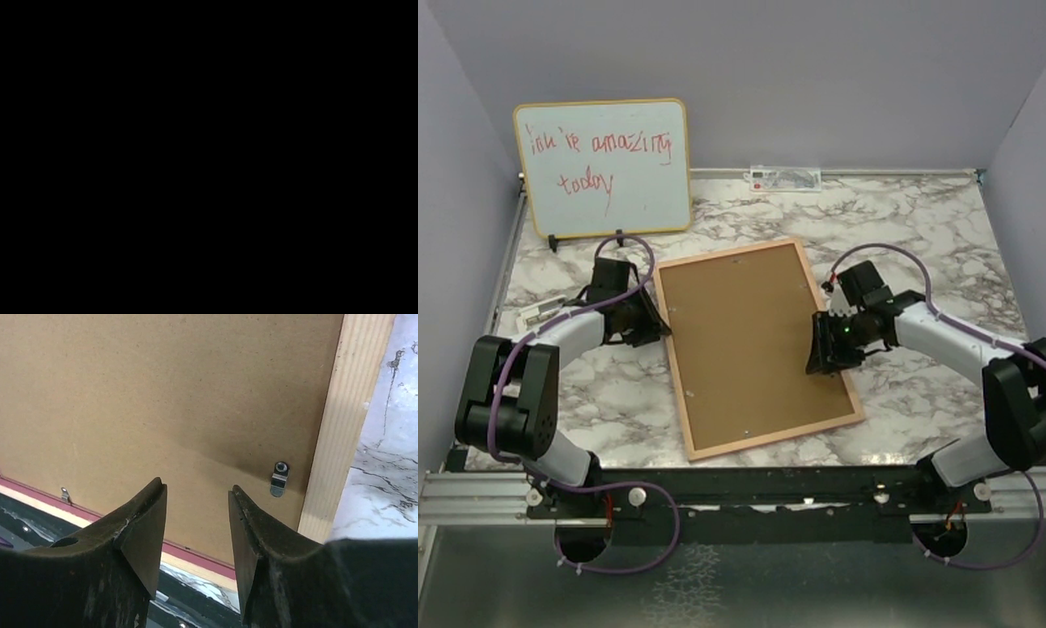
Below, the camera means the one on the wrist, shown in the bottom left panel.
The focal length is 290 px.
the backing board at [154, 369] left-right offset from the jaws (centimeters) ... left by 2.2
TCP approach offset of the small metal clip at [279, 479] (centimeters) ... 0.8
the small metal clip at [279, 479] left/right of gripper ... right
